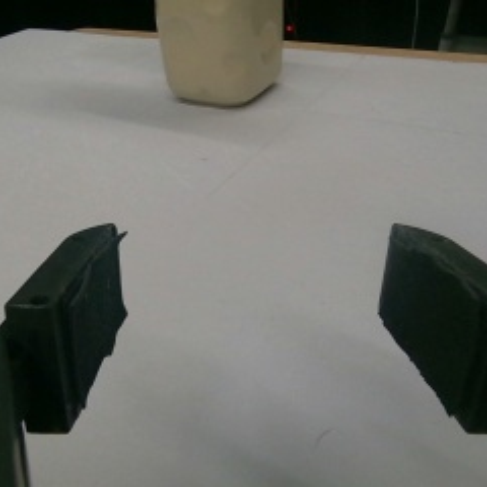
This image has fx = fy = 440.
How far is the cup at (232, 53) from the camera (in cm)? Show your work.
Real span ~ 9.2 cm
Edges: (163, 53), (281, 53)
Span in the image = 281 - 163 = 118 px
Depth = focal length * real span / span in the image = 440 * 9.2 / 118 = 34.3 cm
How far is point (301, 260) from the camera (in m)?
0.200
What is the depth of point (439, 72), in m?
0.373
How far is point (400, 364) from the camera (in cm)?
15.4
